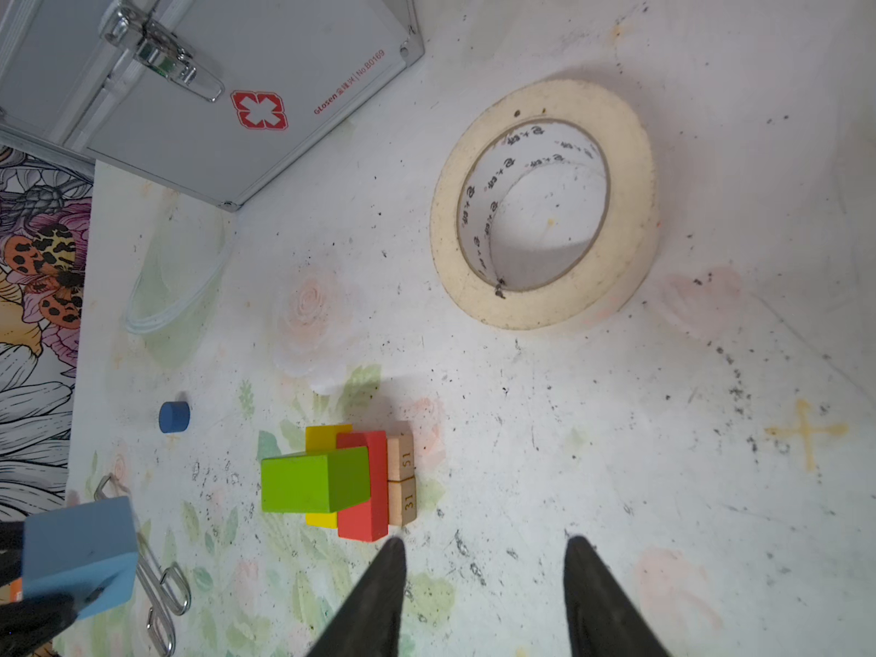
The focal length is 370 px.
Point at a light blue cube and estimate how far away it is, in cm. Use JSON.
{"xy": [80, 541], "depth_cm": 14.4}
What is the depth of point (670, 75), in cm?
18.8
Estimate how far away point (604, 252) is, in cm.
16.0
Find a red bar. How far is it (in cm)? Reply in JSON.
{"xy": [365, 518], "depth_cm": 22.1}
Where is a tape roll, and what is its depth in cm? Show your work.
Pixel: (562, 121)
Edges: (535, 83), (549, 325)
Span in the image = √((549 - 535)² + (325 - 83)²) = 242 px
True span ≈ 11.4 cm
Depth = focal length × true span / span in the image = 370 × 11.4 / 242 = 17.4 cm
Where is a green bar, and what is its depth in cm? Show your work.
Pixel: (306, 482)
Edges: (262, 488), (369, 477)
Span in the image = √((369 - 262)² + (488 - 477)²) = 108 px
True span ≈ 6.5 cm
Depth = focal length × true span / span in the image = 370 × 6.5 / 108 = 22.3 cm
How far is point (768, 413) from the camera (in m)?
0.16
